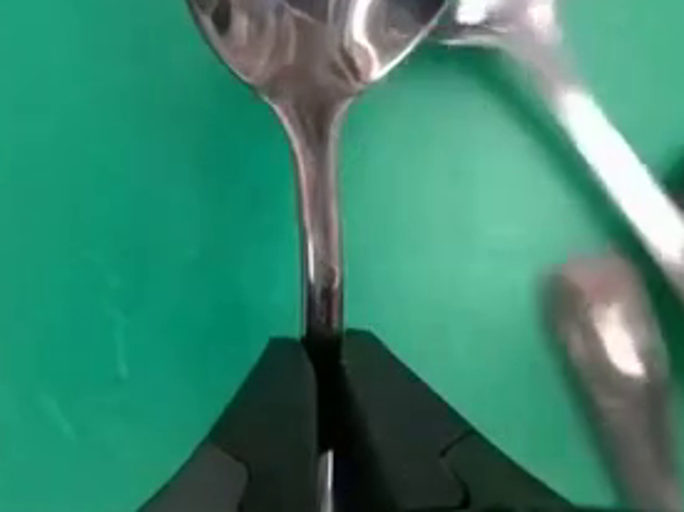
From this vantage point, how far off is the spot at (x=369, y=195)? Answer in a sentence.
The spot at (x=369, y=195) is at a depth of 0.156 m.

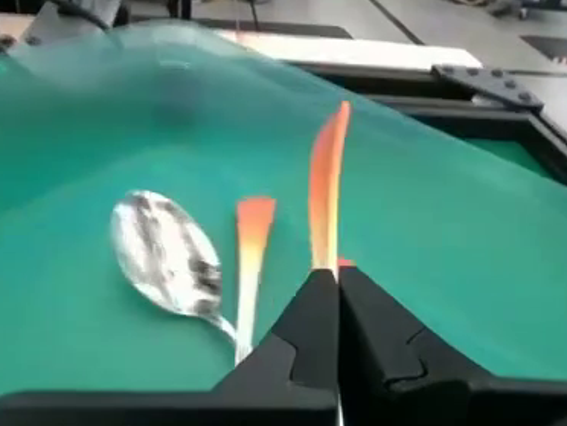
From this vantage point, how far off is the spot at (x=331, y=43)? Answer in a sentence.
The spot at (x=331, y=43) is at a depth of 0.431 m.

